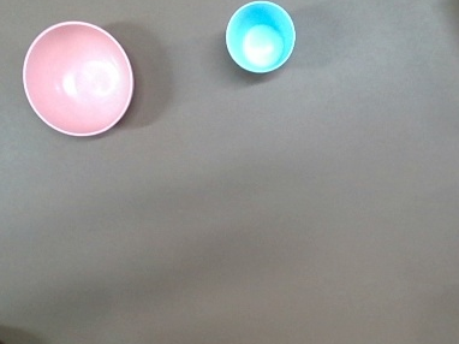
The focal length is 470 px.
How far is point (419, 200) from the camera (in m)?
0.618
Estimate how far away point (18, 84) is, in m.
0.612
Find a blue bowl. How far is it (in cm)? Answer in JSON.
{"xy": [261, 35], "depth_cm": 58.3}
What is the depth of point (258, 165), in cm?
61.9
